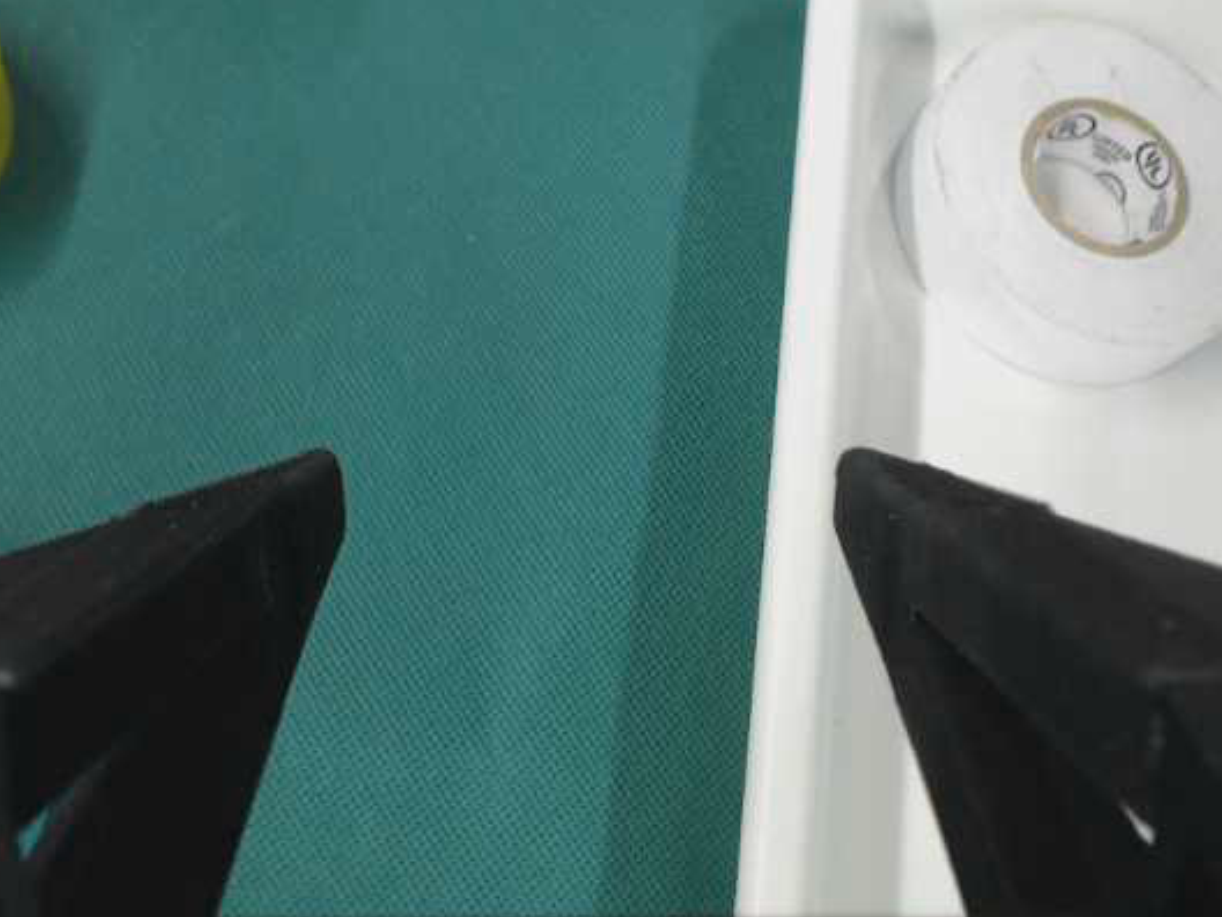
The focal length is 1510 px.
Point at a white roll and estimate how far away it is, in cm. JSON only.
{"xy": [1084, 197], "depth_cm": 32.6}
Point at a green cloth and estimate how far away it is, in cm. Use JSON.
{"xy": [403, 163], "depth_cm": 29.5}
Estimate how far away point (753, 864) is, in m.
0.217
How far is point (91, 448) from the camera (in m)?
0.263
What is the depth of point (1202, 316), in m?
0.297
